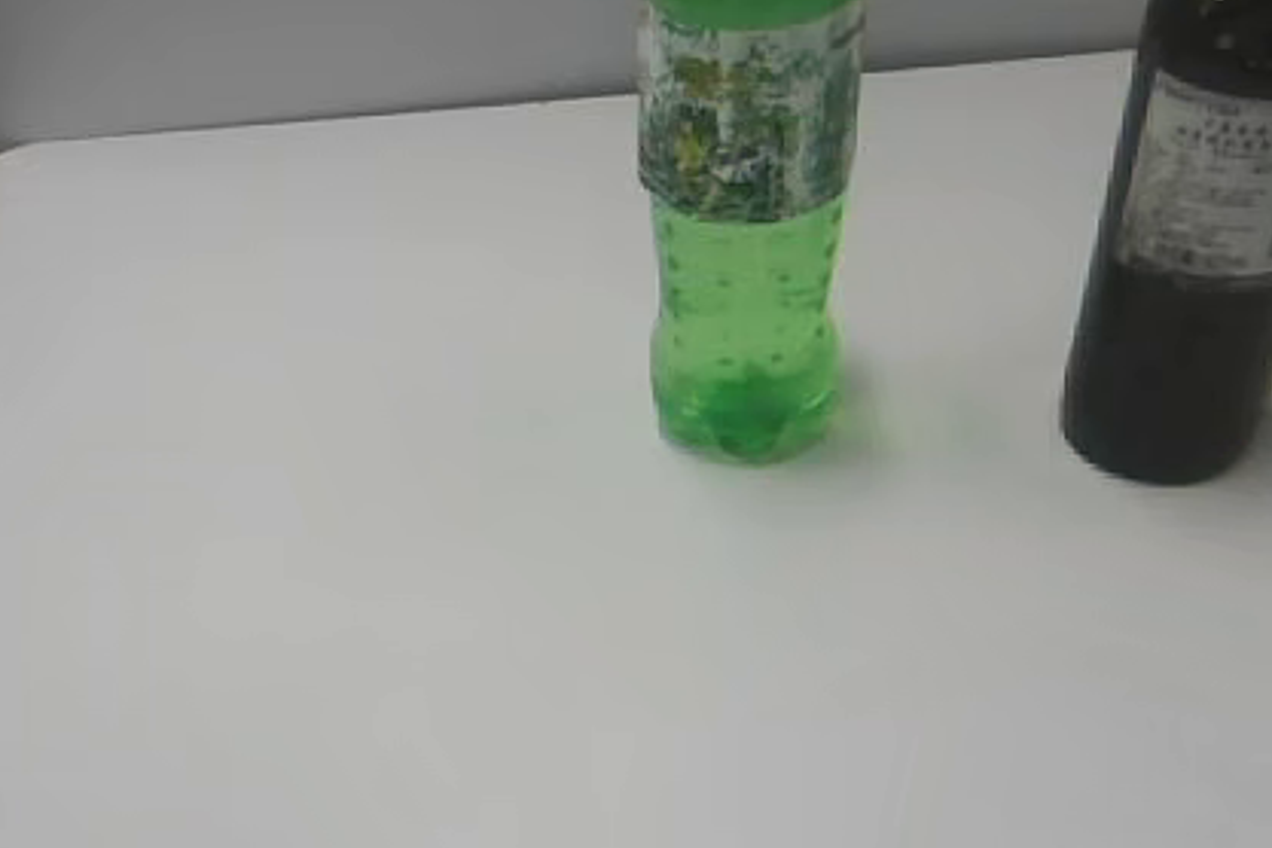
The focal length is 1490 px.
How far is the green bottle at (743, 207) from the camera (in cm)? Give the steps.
Actual size ≈ 5.0 cm
Endpoints: (651, 207), (843, 207)
Size in the image = 843 - 651 = 192 px
Depth = focal length · actual size / size in the image = 1490 · 5.0 / 192 = 38.8 cm
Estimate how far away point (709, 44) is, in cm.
35.8
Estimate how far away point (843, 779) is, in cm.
37.1
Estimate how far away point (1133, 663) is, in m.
0.388
